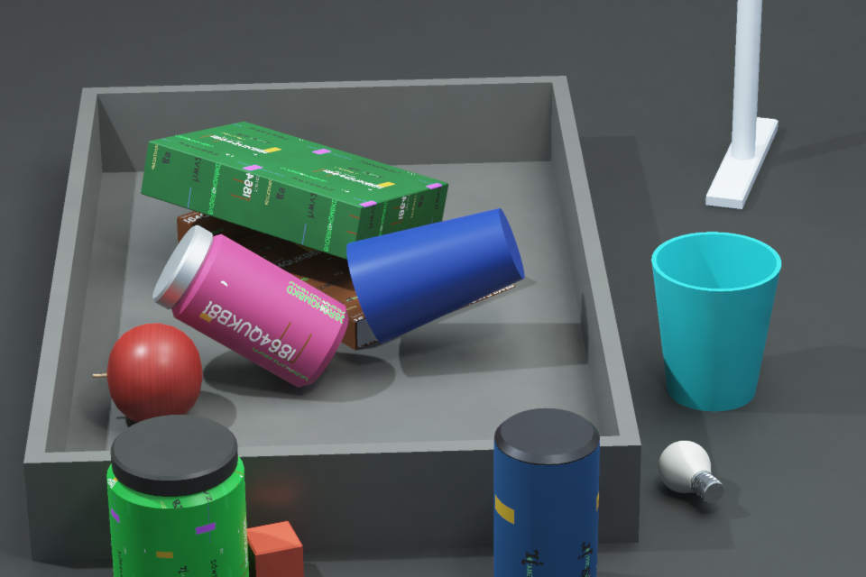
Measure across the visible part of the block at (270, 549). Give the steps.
Physical span ~ 3.5 cm
Endpoints: (248, 550), (302, 548)
Span in pixels = sqrt((302 - 248)**2 + (550 - 548)**2) = 54 px
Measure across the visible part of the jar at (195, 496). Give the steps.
Physical span ~ 8.5 cm
Endpoints: (108, 500), (244, 494)
Span in pixels = sqrt((244 - 108)**2 + (500 - 494)**2) = 136 px
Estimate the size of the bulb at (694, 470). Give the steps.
Physical span ~ 4.1 cm
Endpoints: (659, 458), (715, 478)
Span in pixels = sqrt((715 - 659)**2 + (478 - 458)**2) = 59 px
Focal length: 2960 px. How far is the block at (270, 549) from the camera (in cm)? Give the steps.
Distance from the camera = focal length * physical span / span in pixels = 2960 * 3.5 / 54 = 191.9 cm
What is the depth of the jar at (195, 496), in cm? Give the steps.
Distance from the camera = focal length * physical span / span in pixels = 2960 * 8.5 / 136 = 185.0 cm
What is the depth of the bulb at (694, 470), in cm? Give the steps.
Distance from the camera = focal length * physical span / span in pixels = 2960 * 4.1 / 59 = 205.7 cm
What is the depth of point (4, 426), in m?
2.10
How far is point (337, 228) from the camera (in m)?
2.18
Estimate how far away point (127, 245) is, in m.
2.34
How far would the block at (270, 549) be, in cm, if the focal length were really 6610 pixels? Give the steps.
Distance from the camera = focal length * physical span / span in pixels = 6610 * 3.5 / 54 = 428.4 cm
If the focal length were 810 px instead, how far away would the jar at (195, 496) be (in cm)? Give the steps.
Distance from the camera = focal length * physical span / span in pixels = 810 * 8.5 / 136 = 50.6 cm
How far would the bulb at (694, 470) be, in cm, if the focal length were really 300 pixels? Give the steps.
Distance from the camera = focal length * physical span / span in pixels = 300 * 4.1 / 59 = 20.8 cm
